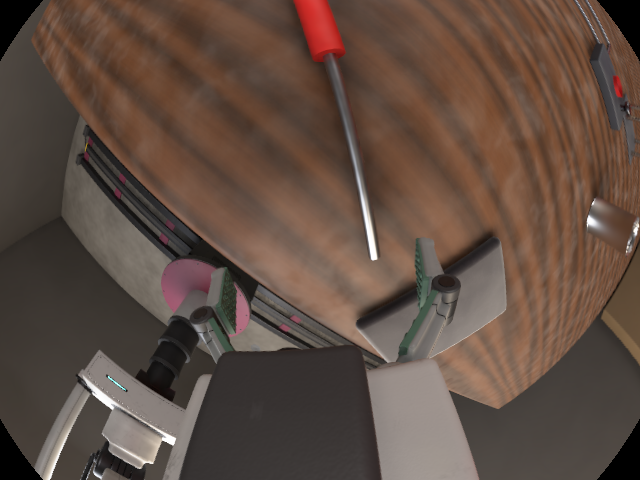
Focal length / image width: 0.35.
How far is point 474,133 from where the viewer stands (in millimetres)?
144

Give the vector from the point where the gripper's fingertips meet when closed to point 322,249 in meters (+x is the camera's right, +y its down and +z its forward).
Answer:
(0.002, -0.012, 0.033)

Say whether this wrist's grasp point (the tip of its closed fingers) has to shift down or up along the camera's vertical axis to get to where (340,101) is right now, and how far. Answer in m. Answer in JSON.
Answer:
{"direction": "up", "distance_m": 0.112}

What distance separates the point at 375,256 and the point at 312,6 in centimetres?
19.7

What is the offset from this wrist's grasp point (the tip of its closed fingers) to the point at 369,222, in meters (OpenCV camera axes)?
(0.036, -0.033, 0.005)

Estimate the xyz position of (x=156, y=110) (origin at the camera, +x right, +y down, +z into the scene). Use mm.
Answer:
(-146, -115, 134)

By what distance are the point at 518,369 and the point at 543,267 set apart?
1.258ft

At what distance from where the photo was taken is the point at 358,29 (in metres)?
0.113

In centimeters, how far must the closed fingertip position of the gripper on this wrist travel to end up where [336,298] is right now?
6.9

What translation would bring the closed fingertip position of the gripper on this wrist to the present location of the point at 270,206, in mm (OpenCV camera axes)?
(-41, -47, 17)

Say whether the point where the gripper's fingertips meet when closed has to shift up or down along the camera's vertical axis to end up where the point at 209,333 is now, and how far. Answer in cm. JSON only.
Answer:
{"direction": "down", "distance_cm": 2.9}

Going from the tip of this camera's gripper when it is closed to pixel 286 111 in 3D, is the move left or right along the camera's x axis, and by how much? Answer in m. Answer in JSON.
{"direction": "left", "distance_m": 0.025}

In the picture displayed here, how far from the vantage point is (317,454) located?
0.80 inches

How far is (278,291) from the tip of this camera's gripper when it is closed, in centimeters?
7.4

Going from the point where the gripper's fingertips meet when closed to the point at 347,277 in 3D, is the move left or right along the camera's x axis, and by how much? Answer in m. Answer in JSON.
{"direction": "right", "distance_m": 0.025}

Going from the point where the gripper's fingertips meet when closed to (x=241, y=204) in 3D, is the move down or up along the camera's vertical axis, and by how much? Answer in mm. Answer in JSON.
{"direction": "up", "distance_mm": 49}

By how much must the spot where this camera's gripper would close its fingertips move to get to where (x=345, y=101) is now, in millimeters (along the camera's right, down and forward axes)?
(16, -112, -31)

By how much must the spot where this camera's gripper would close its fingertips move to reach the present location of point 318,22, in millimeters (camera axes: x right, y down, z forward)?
(-2, -164, -62)

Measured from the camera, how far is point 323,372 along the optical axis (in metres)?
0.034
